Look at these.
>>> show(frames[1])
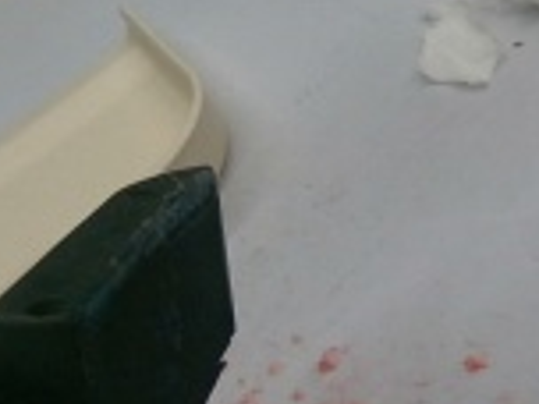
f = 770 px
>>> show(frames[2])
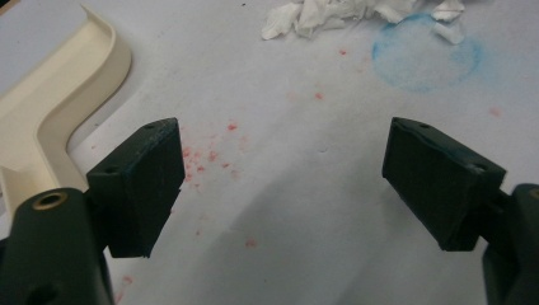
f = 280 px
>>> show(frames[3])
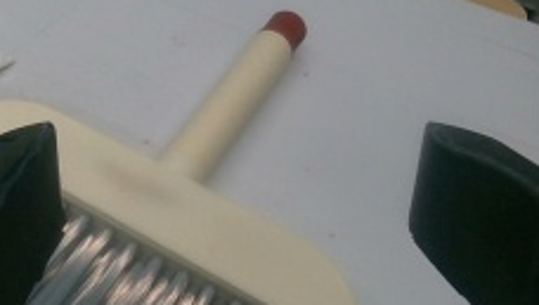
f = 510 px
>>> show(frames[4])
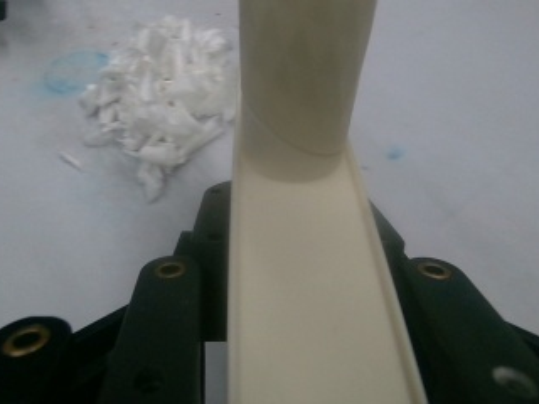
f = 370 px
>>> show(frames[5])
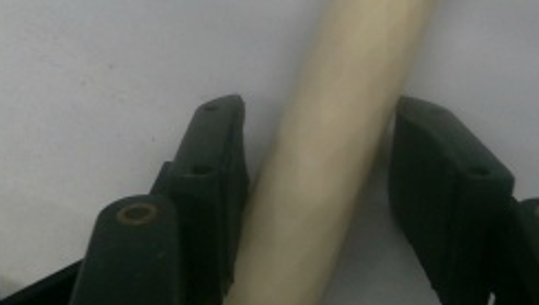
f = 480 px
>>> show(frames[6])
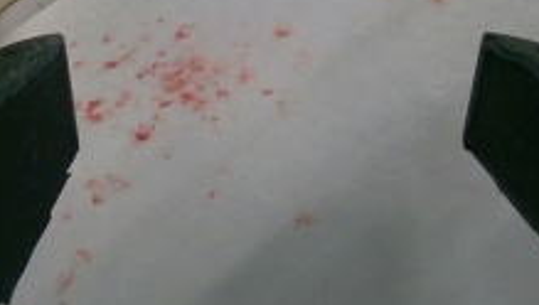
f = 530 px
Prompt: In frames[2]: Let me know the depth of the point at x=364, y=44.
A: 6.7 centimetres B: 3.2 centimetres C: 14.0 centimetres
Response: C

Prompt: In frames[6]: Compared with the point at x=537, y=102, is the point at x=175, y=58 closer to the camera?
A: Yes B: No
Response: B

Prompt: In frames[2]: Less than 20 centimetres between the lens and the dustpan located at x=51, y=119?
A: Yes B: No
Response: A

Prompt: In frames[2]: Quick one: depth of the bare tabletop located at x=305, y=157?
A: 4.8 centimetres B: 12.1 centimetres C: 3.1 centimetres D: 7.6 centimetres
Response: B

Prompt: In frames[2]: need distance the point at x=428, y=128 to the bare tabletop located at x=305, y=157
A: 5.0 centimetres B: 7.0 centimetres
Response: A

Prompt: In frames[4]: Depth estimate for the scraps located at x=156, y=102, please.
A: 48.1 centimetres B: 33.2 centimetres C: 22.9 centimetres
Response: C

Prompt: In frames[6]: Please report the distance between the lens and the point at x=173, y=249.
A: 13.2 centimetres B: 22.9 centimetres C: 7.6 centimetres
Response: A

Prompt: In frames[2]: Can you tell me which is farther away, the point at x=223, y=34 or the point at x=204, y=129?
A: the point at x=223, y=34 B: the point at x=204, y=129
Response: A

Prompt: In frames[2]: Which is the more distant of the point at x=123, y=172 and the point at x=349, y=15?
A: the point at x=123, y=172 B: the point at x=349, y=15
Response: B

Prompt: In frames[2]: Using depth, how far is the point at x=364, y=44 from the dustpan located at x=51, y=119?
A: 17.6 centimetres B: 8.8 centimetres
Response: A

